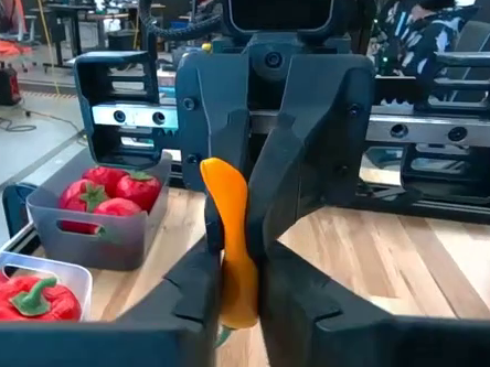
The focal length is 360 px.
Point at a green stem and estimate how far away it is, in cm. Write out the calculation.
Pixel: (31, 303)
Opposite edges: (32, 287), (46, 311)
Size in the image = √((46 − 32)² + (311 − 287)²) = 28 px
Physical size ≈ 2.1 cm
Distance from the camera = focal length × physical size ÷ size in the image = 360 × 2.1 ÷ 28 = 27.0 cm
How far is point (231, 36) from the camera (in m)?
0.162
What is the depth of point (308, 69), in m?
0.125
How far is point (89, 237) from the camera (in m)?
0.402
